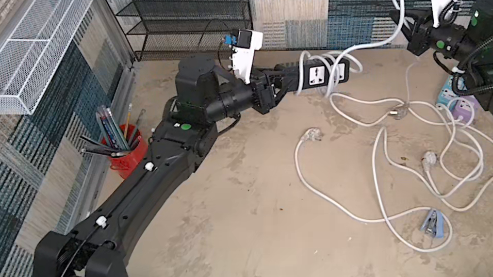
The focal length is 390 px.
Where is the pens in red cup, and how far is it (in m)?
(115, 143), 0.919 m
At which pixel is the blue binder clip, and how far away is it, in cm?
(434, 224), 86.5 cm
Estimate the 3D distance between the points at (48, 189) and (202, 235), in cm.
35.6
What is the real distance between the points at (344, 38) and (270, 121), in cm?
38.0
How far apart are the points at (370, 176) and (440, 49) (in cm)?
35.3
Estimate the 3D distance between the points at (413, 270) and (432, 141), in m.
0.336
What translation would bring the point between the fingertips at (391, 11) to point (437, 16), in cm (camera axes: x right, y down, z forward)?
5.9, 2.7, -9.0
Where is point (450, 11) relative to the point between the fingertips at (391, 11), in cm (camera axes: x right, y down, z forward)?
8.0, 1.9, -9.7
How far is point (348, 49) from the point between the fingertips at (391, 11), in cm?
12.8
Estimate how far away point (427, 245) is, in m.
0.860
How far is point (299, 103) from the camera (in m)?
1.118
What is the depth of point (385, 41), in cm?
71.5
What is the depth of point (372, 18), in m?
1.190
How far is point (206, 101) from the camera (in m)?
0.623
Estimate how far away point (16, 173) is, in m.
0.778
